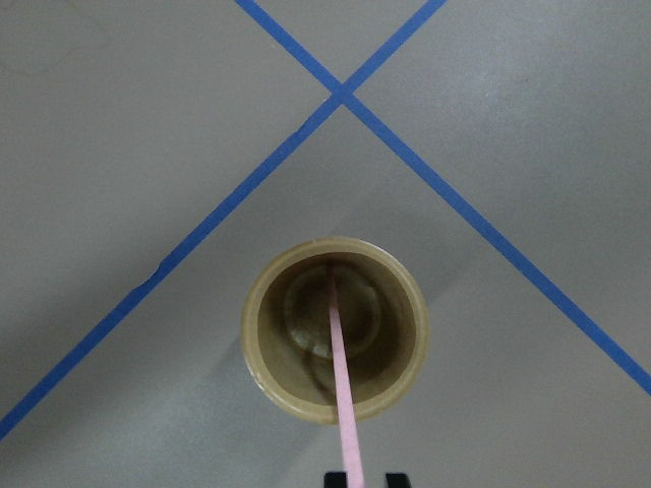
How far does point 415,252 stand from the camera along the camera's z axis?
33.6 centimetres

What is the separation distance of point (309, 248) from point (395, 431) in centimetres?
18.0

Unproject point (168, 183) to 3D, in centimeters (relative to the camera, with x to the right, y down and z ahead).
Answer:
(-11.5, -4.3, 34.2)

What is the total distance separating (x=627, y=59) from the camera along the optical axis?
0.345 m

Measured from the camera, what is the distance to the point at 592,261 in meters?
0.334

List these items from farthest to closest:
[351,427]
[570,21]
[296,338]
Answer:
[570,21]
[296,338]
[351,427]

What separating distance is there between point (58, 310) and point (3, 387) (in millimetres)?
66

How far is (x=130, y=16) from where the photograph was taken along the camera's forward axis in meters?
0.352

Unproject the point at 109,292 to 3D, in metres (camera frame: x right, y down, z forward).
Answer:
(-0.155, 0.036, 0.336)

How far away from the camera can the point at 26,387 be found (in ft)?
1.086

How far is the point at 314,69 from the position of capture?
1.140ft

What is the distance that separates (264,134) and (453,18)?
0.540ft

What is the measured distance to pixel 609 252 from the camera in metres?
0.334

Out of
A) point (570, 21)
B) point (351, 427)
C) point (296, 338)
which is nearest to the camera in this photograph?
point (351, 427)

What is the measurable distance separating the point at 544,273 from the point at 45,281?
1.171 feet

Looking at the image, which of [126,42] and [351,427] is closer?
[351,427]

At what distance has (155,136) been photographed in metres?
0.345

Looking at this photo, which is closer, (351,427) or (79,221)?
(351,427)

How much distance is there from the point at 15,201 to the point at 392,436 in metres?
0.318

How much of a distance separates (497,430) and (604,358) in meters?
0.091

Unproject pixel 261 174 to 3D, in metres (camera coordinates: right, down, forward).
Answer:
(-0.047, -0.050, 0.342)

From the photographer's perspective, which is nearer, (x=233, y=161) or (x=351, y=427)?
(x=351, y=427)

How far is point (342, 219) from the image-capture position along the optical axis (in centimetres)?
33.9
